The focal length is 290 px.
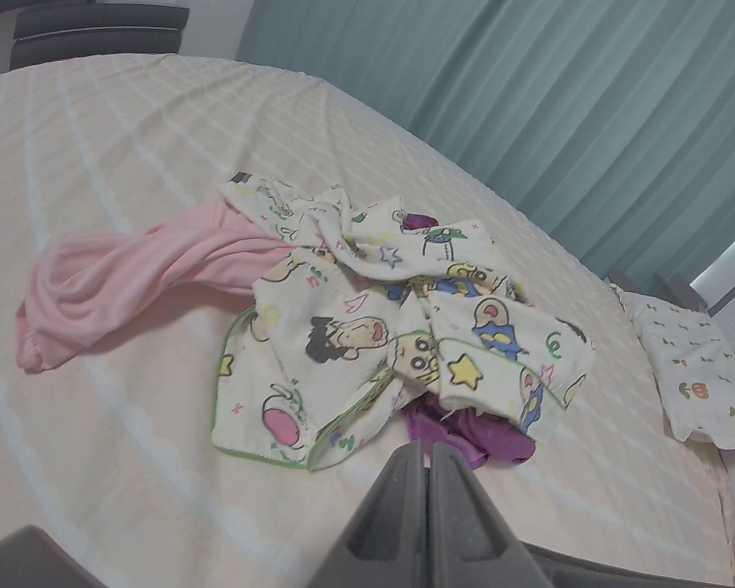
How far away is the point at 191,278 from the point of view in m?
0.196

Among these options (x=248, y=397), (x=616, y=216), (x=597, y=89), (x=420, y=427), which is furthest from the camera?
(x=616, y=216)

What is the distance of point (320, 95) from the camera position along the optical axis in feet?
2.966

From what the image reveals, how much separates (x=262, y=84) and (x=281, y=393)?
36.11 inches

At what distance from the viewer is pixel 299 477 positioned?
16.5 cm

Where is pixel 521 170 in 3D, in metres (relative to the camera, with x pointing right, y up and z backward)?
(0.705, 0.596, -1.161)

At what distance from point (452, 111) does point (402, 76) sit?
0.311 meters

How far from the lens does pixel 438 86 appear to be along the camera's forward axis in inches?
46.59

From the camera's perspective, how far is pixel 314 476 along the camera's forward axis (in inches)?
6.60

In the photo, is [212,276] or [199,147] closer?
[212,276]

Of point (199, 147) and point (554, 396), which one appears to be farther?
point (199, 147)

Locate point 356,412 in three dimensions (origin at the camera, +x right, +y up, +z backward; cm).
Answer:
(-0.8, -7.2, -16.7)

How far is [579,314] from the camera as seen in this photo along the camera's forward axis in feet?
1.704

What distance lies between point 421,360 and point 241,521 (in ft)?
0.481

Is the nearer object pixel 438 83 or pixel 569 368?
pixel 569 368

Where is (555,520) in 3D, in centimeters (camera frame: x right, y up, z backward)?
(16.4, -21.3, -18.1)

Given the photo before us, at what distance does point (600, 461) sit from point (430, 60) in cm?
159.4

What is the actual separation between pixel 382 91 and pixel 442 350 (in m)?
1.561

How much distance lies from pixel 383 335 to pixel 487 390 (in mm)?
88

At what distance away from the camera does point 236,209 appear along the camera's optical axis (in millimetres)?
268

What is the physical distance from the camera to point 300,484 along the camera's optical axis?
0.529ft

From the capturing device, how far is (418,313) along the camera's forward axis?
19.9cm

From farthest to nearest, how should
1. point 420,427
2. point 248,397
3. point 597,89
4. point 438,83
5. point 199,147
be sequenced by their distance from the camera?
1. point 438,83
2. point 597,89
3. point 199,147
4. point 420,427
5. point 248,397
